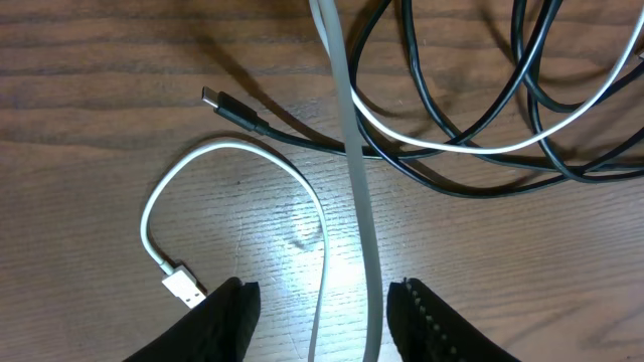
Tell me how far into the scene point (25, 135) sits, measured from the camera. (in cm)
roughly 15.2 cm
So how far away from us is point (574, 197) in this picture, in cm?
roughly 21.5 cm
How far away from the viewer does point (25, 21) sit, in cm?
roughly 13.6 cm
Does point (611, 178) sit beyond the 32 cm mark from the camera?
no
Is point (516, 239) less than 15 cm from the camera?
no
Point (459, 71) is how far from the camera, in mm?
roughly 172 mm
